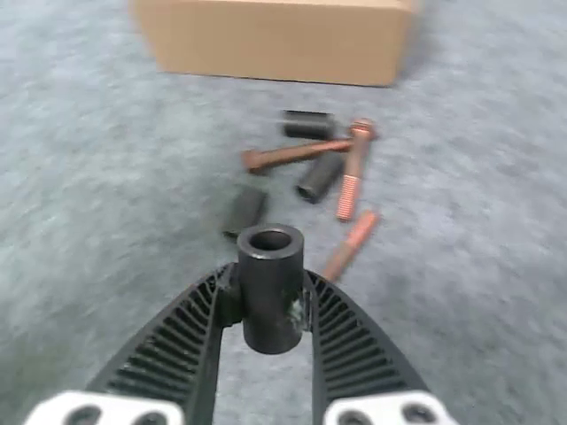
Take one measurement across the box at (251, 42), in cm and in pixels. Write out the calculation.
True size ≈ 18.4 cm
Opposite edges: (149, 42), (404, 42)
Size in pixels = 404 - 149 = 255 px
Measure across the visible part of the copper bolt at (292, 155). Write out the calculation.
True size ≈ 7.3 cm
Opposite edges: (242, 162), (347, 149)
Size in pixels = √((347 - 242)² + (162 - 149)²) = 106 px
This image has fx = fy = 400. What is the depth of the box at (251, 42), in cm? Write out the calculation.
Depth = focal length × true size / size in pixels = 400 × 18.4 / 255 = 28.9 cm
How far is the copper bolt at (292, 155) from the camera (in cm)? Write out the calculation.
Depth = focal length × true size / size in pixels = 400 × 7.3 / 106 = 27.5 cm
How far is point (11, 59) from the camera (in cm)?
33.9
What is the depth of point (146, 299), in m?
0.240
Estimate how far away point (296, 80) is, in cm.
31.2
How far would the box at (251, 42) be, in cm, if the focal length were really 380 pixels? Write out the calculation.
Depth = focal length × true size / size in pixels = 380 × 18.4 / 255 = 27.4 cm
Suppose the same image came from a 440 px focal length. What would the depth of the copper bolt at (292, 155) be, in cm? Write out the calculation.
Depth = focal length × true size / size in pixels = 440 × 7.3 / 106 = 30.3 cm
